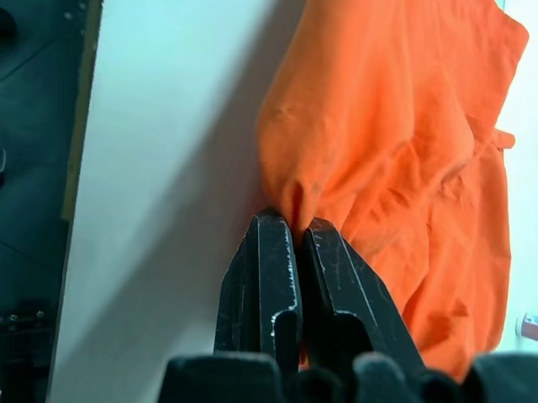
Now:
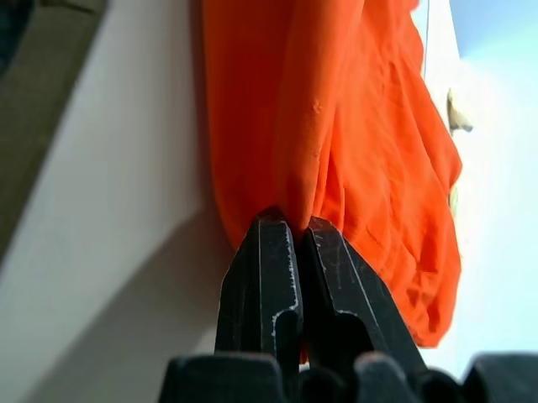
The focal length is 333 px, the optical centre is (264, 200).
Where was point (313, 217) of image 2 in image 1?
on the gripper
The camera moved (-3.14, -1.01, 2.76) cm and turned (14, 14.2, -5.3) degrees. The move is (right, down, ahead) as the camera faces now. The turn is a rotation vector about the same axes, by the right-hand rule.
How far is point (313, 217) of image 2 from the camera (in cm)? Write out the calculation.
In image 1: it moves with the camera, so can't triangulate
Depth ≈ 7.9 cm
